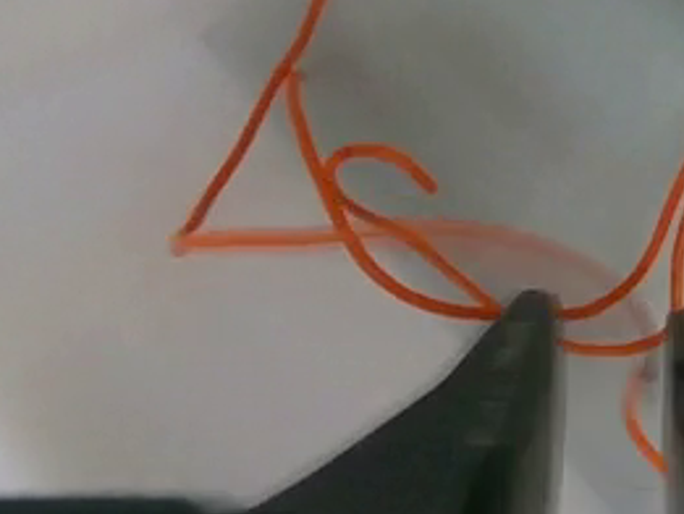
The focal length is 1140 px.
In this image, the depth of the spot at column 501, row 378 is roughly 11.0 centimetres.
The camera is separated from the spot at column 342, row 462 by 9.3 centimetres.
Measured from the camera, the spot at column 323, row 1 is 17.9 centimetres away.
Measured from the camera, the spot at column 580, row 392 is 18.2 centimetres away.
From the viewpoint of this photo, the spot at column 517, row 124 is 17.2 centimetres away.
From the lens, the spot at column 85, row 197 is about 15.2 centimetres away.
The distance from the camera to the spot at column 617, row 106 is 16.4 centimetres.
